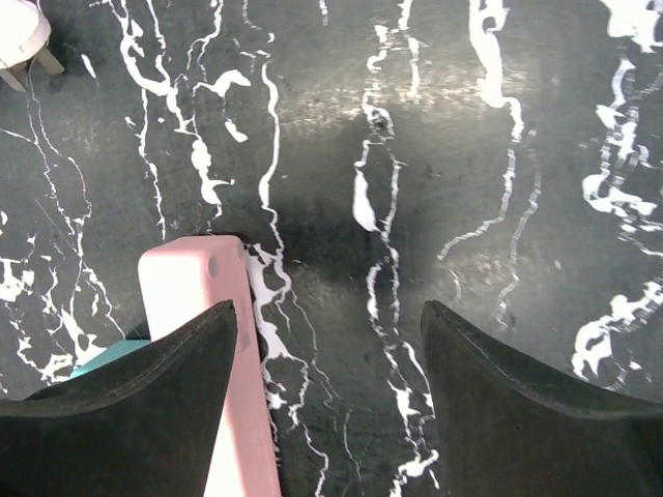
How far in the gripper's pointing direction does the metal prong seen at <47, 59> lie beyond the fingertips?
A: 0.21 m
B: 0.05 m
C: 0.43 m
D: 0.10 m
D
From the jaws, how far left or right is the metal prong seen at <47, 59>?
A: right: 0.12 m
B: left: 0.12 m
B
